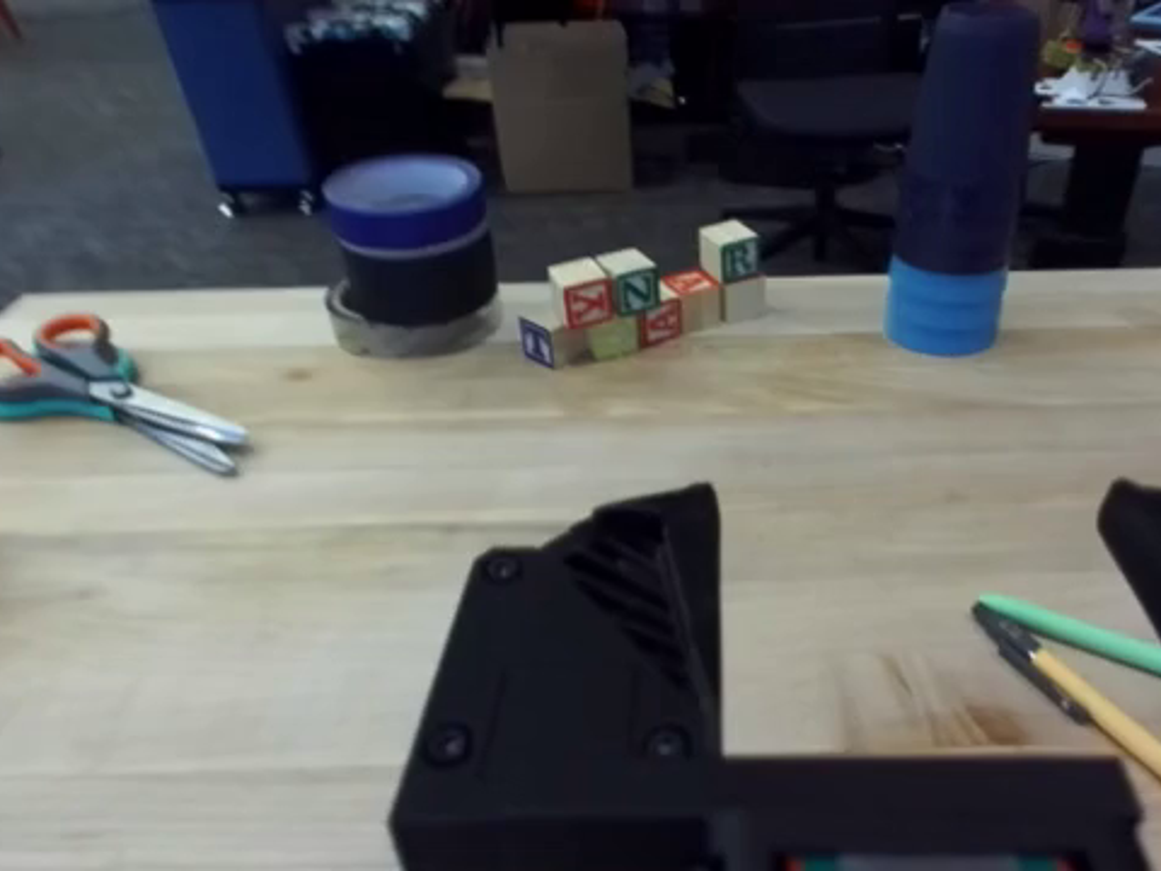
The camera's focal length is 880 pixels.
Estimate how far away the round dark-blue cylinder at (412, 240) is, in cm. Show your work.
Real size ≈ 8.8 cm
Opposite edges: (341, 250), (488, 230)
Size in the image = √((488 − 341)² + (250 − 230)²) = 148 px
Distance = focal length × real size / size in the image = 880 × 8.8 / 148 = 52.3 cm
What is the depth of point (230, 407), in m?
0.535
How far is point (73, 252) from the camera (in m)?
2.836
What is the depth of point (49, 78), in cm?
452.4
